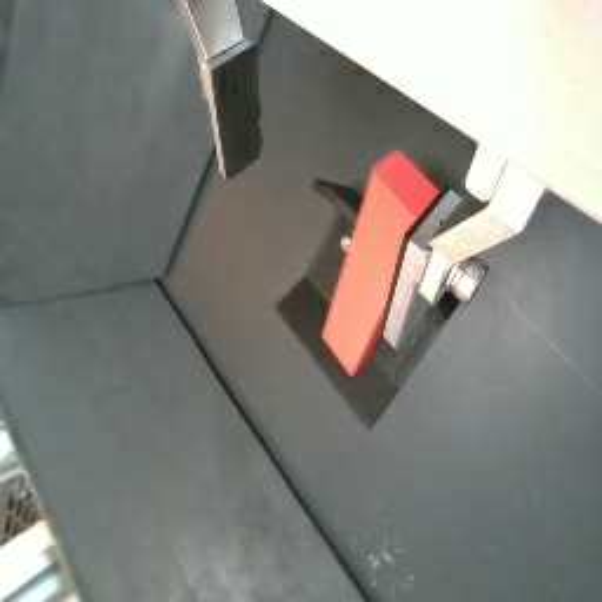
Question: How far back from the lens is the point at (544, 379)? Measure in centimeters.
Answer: 27.5 centimeters.

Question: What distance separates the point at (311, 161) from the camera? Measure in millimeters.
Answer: 355 millimeters.

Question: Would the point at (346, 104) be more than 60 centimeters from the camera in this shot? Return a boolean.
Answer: False

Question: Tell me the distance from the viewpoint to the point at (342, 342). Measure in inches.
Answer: 12.2 inches.

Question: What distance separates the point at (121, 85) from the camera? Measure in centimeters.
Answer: 36.9 centimeters.

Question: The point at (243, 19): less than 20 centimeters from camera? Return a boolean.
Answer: False

